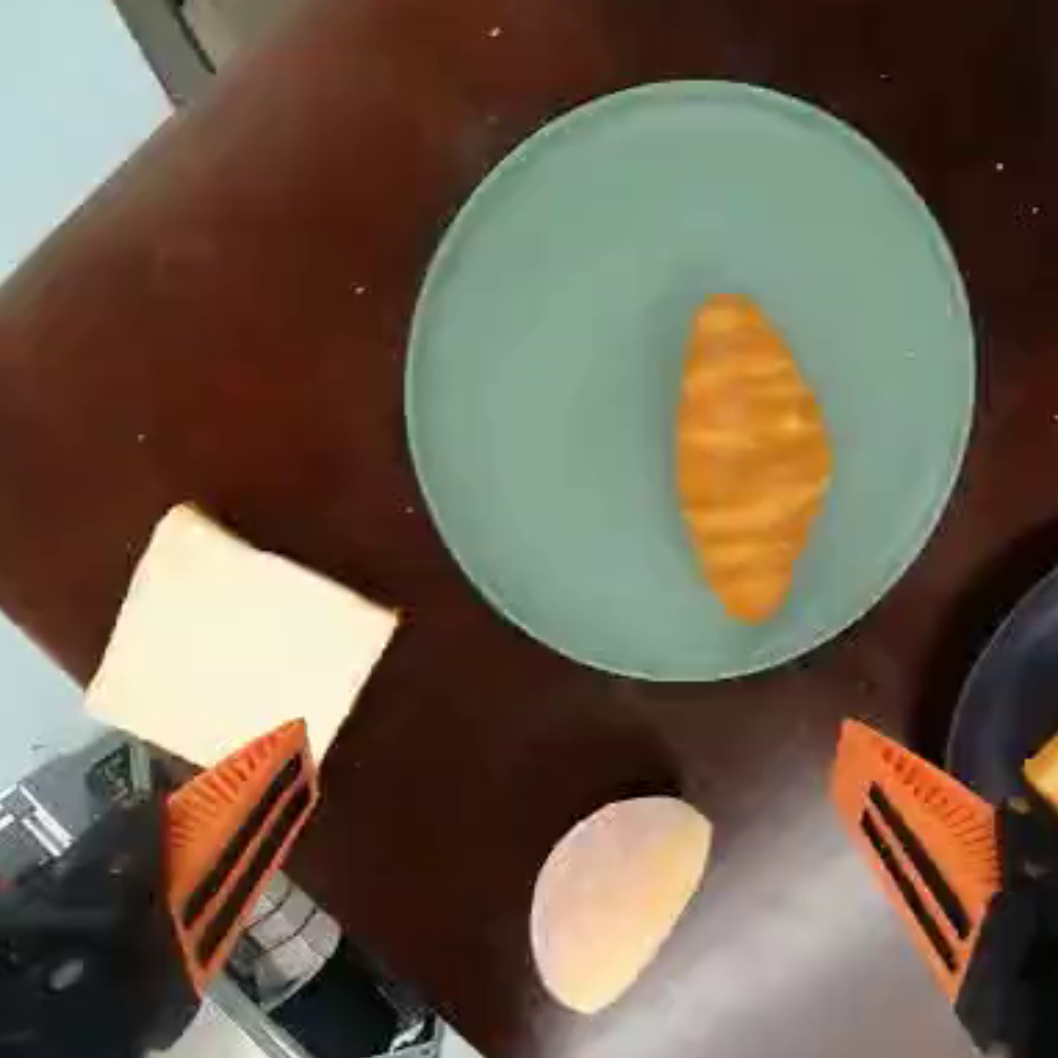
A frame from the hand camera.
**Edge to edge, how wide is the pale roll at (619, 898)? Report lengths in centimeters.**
~6.8 centimeters

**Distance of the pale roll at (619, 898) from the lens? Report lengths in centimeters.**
~30.3 centimeters

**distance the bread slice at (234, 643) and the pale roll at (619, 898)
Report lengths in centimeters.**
~21.3 centimeters

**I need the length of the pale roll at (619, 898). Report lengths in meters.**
~0.111 meters

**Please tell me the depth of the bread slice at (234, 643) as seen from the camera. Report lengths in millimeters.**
~302 millimeters

